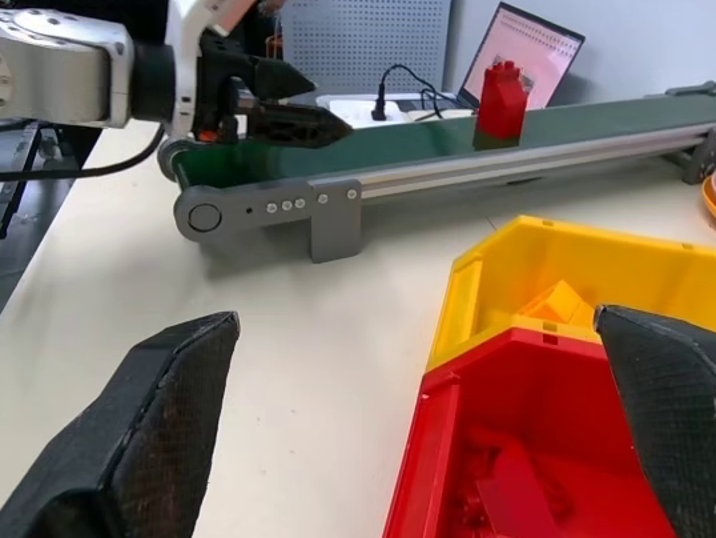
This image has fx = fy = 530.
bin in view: Y
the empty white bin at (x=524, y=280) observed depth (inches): no empty white bin in this image
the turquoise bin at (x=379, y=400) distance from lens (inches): turquoise bin not visible
